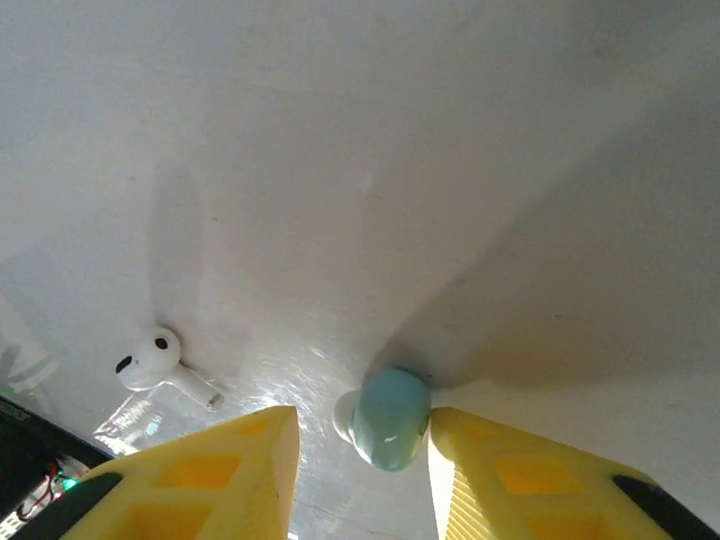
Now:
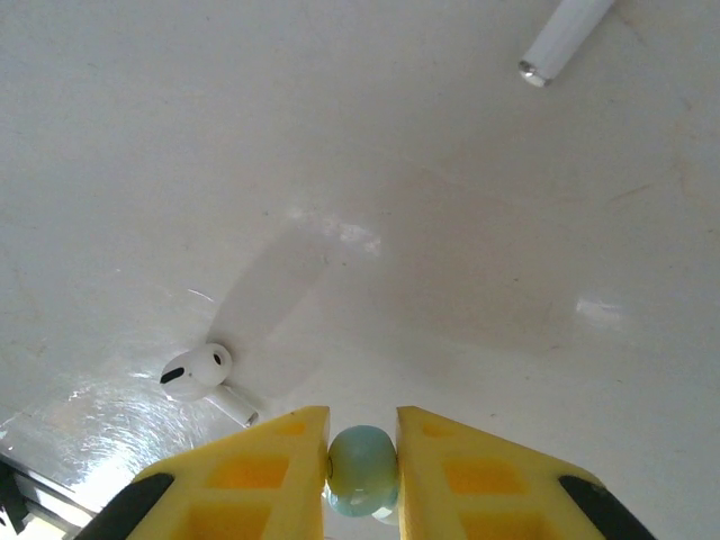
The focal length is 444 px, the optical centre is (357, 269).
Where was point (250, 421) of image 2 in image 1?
[211, 403]
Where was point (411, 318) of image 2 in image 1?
[300, 267]
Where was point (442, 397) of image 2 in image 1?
[371, 357]
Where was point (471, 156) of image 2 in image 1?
[264, 36]
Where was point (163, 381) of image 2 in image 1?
[117, 371]
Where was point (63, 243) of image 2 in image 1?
[22, 249]
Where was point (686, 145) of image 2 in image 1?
out of view
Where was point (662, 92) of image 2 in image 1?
out of view
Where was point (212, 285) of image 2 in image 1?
[131, 266]
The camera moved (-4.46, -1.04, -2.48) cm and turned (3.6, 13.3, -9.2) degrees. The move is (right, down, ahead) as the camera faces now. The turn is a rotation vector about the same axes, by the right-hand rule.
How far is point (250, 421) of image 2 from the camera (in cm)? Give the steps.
Match in image 1: (211, 403)
Lens distortion: small
Corrected for the turn = (211, 403) rotated by (-3.6, -13.3, 9.2) degrees = (54, 415)
Parallax in x = 54 - 250 = -196 px
Pixels from centre = 54 - 357 = -303 px
Depth = (focal length * move right - pixels from centre * move ahead) / parallax = (444 * (-4.46) - (-303) * (-2.48)) / (-196) = (-1980.24 - 751.44) / (-196) = -2731.68 / (-196) = 13.9 cm
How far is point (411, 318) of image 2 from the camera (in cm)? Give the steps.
Match in image 1: (300, 267)
Lens distortion: small
Corrected for the turn = (300, 267) rotated by (-3.6, -13.3, 9.2) degrees = (189, 277)
Parallax in x = 189 - 411 = -222 px
Pixels from centre = 189 - 357 = -168 px
Depth = (focal length * move right - pixels from centre * move ahead) / parallax = (444 * (-4.46) - (-168) * (-2.48)) / (-222) = (-1980.24 - 416.64) / (-222) = -2396.88 / (-222) = 10.8 cm
